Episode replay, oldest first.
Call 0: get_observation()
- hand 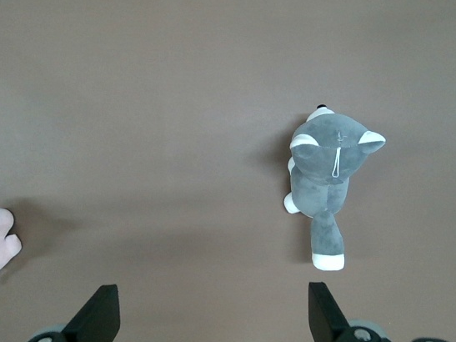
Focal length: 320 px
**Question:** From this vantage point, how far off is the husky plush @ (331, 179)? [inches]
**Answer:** About 19.5 inches from the camera.

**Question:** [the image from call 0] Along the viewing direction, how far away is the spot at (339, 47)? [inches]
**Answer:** Somewhere near 24.1 inches.

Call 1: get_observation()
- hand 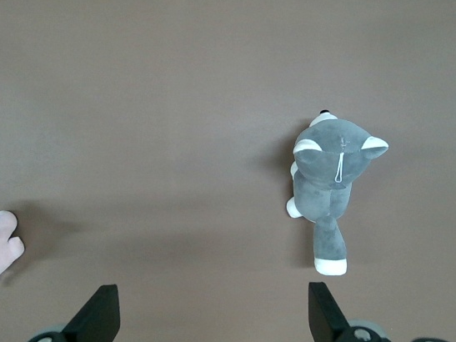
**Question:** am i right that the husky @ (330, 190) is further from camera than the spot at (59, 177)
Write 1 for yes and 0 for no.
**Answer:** 0

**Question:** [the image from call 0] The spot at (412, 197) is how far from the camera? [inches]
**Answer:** It's 24.6 inches away.

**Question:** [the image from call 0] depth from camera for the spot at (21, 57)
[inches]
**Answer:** 24.3 inches, roughly.

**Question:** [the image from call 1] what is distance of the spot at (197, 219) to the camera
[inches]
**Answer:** Looks like 24.9 inches.

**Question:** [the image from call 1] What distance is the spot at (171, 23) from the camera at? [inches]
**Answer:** Its depth is about 24.3 inches.

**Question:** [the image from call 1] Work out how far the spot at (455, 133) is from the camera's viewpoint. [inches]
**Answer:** It's roughly 24.4 inches from the lens.

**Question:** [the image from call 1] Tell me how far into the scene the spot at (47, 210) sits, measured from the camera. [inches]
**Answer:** Close to 25.0 inches.

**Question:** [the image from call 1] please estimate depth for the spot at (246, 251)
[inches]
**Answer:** The spot at (246, 251) sits about 25.0 inches away.

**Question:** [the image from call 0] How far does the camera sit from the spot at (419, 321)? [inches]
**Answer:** I'd estimate 25.1 inches.

